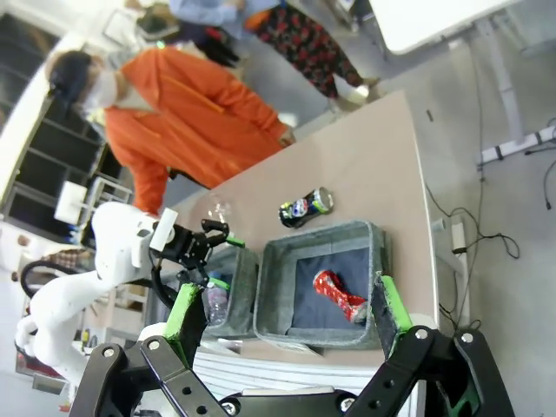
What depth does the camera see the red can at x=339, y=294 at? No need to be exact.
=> The depth is 585 mm.
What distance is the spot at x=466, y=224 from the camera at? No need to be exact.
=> I'd say 1285 mm.
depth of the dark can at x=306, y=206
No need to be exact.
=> It's roughly 734 mm from the lens.
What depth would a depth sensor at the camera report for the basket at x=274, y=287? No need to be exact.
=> Approximately 728 mm.
